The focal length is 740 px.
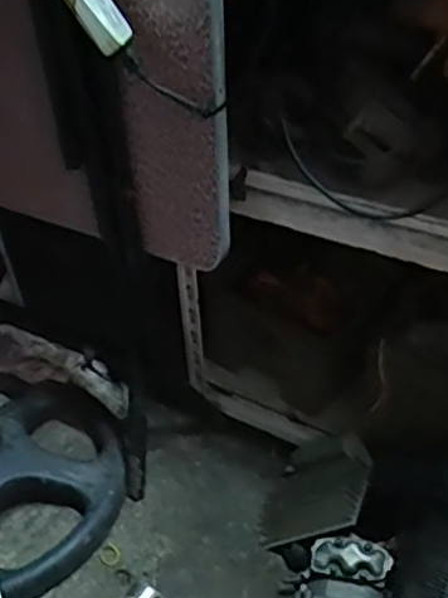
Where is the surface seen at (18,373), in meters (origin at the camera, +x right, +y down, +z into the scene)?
(-0.323, 0.116, 1.141)

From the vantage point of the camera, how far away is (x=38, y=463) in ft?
3.226

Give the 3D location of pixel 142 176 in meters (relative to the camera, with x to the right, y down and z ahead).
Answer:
(-0.088, -0.131, 0.818)

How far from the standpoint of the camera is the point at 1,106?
966mm

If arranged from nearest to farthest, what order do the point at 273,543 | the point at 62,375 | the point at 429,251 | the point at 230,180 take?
the point at 429,251 → the point at 230,180 → the point at 273,543 → the point at 62,375

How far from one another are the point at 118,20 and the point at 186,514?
619mm

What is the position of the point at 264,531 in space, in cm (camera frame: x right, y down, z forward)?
(5.3, 29.9, 92.7)

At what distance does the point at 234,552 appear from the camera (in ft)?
3.047

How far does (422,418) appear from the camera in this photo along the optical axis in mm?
867

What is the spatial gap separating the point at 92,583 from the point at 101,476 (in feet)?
0.475

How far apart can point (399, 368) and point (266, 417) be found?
0.769 ft

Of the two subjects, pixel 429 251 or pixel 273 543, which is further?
pixel 273 543

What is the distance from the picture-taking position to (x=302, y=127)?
0.803m

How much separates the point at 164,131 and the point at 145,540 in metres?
0.517

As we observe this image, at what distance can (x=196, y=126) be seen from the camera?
2.481 ft

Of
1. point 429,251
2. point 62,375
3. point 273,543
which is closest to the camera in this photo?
point 429,251

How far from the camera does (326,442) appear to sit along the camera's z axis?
0.975 m

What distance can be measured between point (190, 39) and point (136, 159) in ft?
0.485

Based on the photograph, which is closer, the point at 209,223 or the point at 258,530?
the point at 209,223

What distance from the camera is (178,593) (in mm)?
874

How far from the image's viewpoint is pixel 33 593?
0.862 metres

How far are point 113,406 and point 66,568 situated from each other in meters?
0.301

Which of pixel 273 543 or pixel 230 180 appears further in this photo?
pixel 273 543
